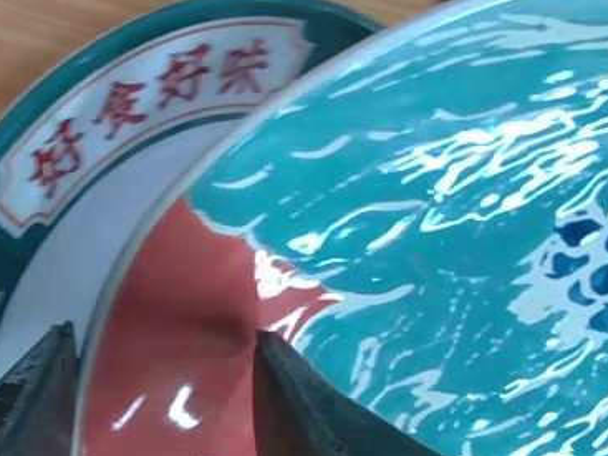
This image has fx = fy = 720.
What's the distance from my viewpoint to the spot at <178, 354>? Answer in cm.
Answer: 13.6 cm
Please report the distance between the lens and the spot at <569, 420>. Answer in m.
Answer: 0.168 m
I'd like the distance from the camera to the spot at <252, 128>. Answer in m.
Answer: 0.121 m
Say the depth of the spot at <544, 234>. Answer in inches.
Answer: 5.9 in
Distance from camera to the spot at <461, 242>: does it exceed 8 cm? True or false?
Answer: True
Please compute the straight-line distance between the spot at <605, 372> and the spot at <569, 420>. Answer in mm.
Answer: 13 mm
